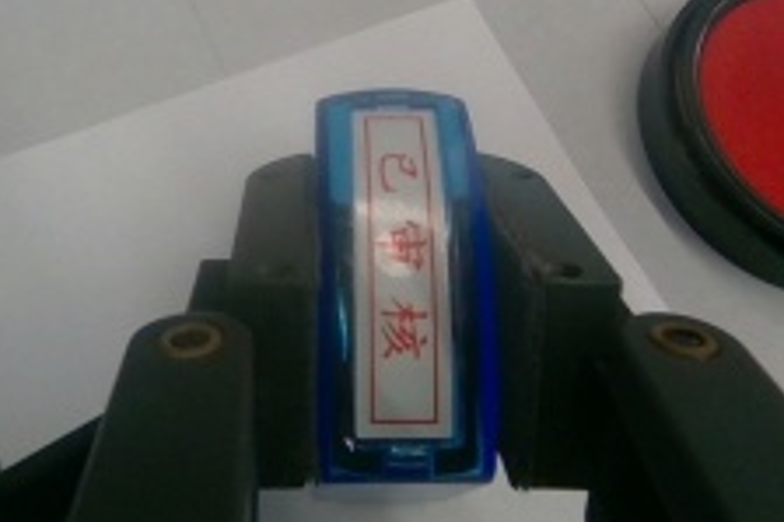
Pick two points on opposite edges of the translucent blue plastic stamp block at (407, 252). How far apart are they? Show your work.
Real size ≈ 4.4 cm
Opposite edges: (407, 92), (407, 478)
Apparent size = 478 - 92 = 386 px
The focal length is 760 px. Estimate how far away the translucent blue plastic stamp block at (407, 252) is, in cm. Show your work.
Distance = focal length × real size / apparent size = 760 × 4.4 / 386 = 8.7 cm
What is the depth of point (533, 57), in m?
0.160
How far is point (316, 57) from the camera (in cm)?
15.6
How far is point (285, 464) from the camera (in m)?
0.076
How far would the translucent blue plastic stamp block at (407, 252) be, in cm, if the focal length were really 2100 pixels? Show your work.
Distance = focal length × real size / apparent size = 2100 × 4.4 / 386 = 23.9 cm
